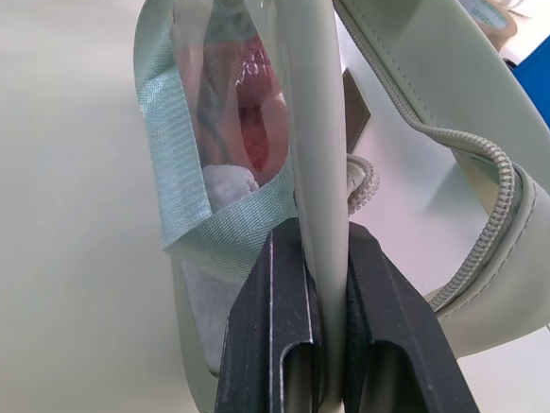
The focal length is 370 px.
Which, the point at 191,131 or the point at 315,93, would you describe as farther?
the point at 191,131

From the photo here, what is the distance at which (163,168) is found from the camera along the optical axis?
13.2 cm

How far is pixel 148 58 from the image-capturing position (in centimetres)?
15.2

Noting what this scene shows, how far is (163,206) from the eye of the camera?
125mm

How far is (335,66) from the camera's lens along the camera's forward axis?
0.07 metres

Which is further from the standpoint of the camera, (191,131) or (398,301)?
(191,131)

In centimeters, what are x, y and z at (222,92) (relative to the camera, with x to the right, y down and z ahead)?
(-2.1, -4.7, 15.3)

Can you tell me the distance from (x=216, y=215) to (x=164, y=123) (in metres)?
0.05

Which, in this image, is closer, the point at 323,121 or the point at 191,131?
the point at 323,121

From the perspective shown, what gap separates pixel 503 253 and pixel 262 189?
6.1 cm

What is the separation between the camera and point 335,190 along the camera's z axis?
6.8 centimetres

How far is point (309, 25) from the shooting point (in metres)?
0.07

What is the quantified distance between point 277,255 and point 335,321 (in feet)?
0.05

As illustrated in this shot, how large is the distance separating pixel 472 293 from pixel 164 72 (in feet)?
0.43

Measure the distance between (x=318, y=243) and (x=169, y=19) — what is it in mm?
126

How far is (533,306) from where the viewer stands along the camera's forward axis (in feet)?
0.28

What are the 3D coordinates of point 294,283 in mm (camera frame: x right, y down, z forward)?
(3, 13, 63)

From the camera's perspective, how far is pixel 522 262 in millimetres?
79

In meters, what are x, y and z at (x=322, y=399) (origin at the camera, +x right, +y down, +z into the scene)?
(0.008, 0.034, 0.065)

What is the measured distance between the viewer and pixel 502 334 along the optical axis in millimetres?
93
